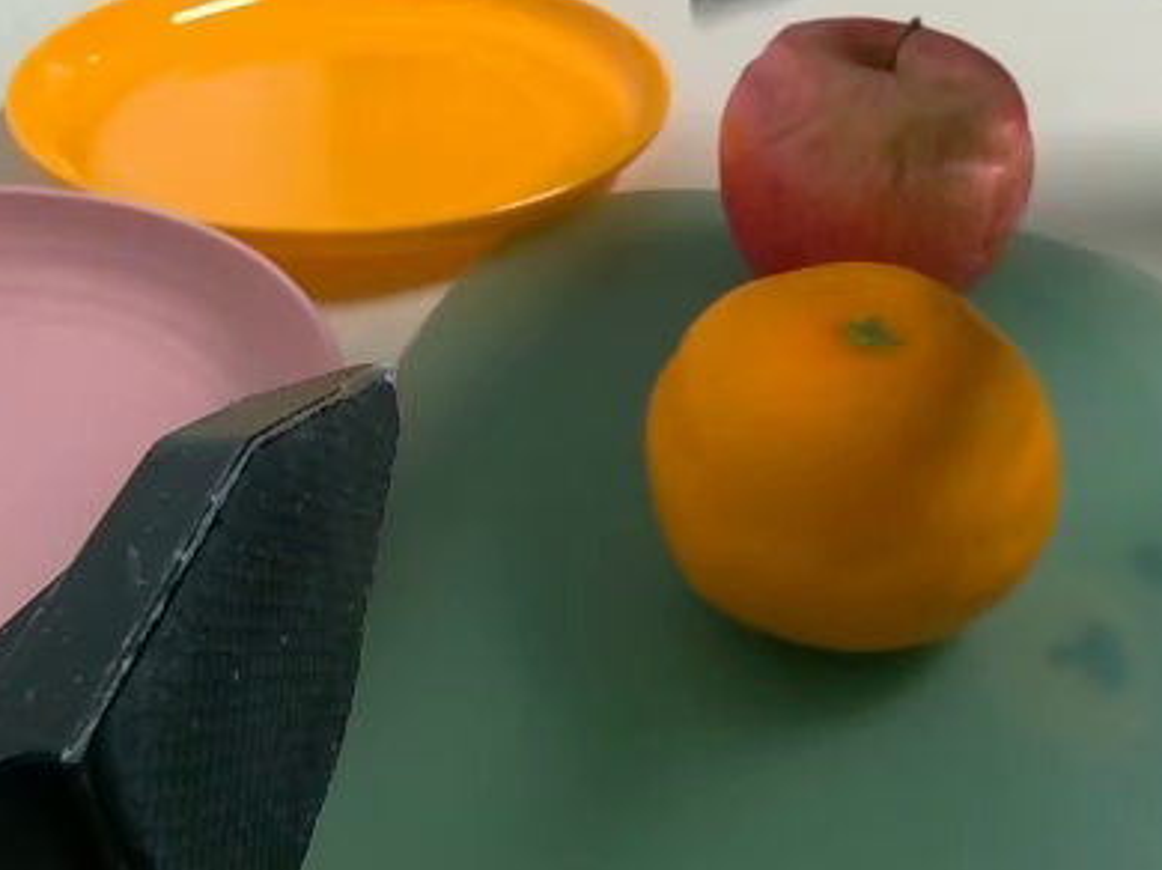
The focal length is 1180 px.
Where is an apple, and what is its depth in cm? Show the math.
Position in the image: (880, 144)
Edge pixels: (719, 140), (1031, 160)
Size in the image = sqrt((1031 - 719)**2 + (160 - 140)**2) = 313 px
Actual size ~ 7.4 cm
Distance from the camera = focal length * actual size / size in the image = 1180 * 7.4 / 313 = 27.9 cm
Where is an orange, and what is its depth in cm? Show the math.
Position in the image: (847, 457)
Edge pixels: (648, 457), (1056, 457)
Size in the image = 1056 - 648 = 408 px
Actual size ~ 7.1 cm
Distance from the camera = focal length * actual size / size in the image = 1180 * 7.1 / 408 = 20.5 cm
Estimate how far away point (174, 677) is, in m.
0.063
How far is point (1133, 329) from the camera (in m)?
0.315
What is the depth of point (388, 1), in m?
0.450
